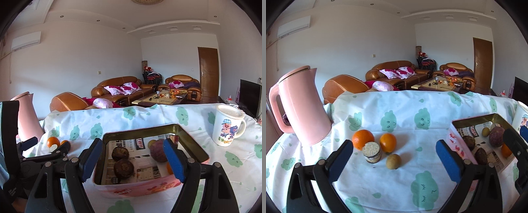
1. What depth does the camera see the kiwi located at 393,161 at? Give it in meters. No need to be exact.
approx. 0.15 m
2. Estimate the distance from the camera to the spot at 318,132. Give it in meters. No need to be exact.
approx. 0.23 m
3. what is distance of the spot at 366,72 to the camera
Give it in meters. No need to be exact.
approx. 2.49 m
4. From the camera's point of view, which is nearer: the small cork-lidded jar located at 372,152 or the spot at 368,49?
the small cork-lidded jar located at 372,152
